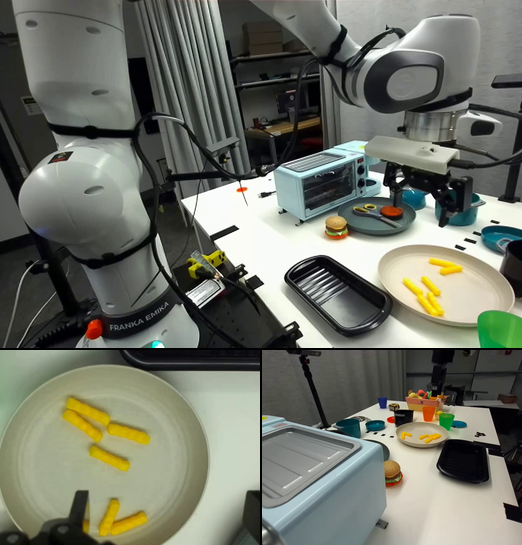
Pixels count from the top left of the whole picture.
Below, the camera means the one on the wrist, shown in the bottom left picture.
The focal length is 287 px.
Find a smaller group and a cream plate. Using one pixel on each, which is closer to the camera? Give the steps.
Smaller group: at (129, 522), depth ~ 37.9 cm
Cream plate: at (26, 451), depth ~ 34.2 cm
Compare the depths: 34.2 < 37.9
Closer to the camera: cream plate
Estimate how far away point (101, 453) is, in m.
0.340
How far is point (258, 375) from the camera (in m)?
0.341
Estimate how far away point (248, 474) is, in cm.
38.8
